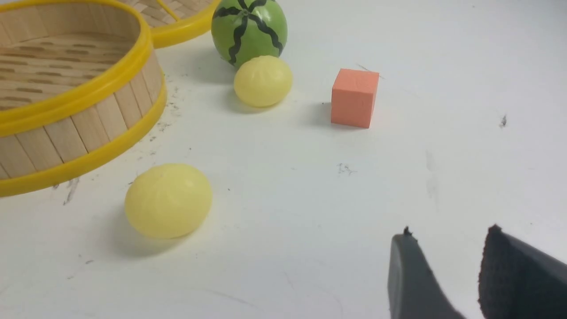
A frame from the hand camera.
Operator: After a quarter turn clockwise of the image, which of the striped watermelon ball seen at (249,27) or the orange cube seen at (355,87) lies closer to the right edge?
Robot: the striped watermelon ball
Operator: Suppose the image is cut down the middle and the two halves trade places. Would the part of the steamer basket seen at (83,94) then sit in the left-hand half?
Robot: no
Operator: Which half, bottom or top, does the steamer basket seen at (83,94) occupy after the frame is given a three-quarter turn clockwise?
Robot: bottom
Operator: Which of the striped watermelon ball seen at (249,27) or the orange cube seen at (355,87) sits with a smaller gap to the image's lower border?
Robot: the orange cube
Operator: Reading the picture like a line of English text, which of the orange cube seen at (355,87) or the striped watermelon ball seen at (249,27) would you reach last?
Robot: the orange cube
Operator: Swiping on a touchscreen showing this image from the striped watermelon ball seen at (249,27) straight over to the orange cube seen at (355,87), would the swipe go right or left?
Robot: right
